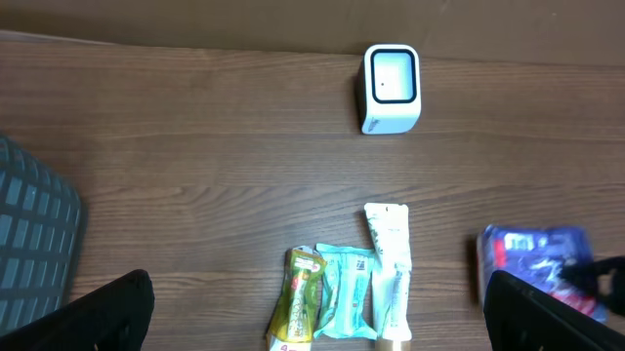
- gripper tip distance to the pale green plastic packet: 36.4 centimetres
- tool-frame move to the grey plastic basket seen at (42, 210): Left 28.8 centimetres, down 10.6 centimetres, forward 21.2 centimetres
